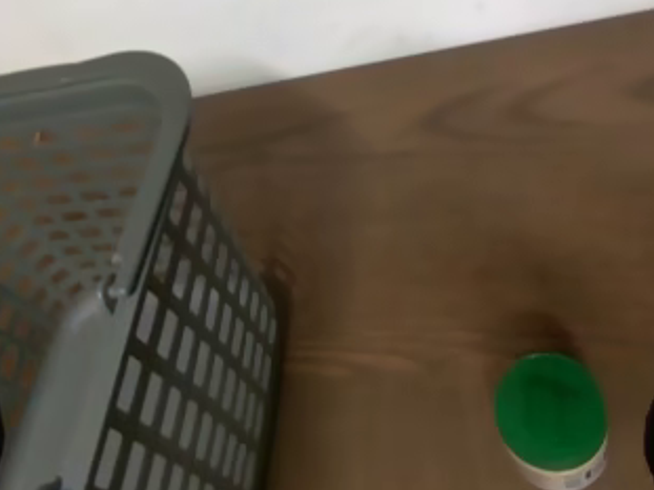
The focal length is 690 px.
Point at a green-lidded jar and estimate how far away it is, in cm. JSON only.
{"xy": [549, 419], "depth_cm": 40.9}
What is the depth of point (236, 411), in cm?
46.4
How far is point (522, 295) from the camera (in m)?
0.544
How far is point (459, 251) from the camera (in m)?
0.585
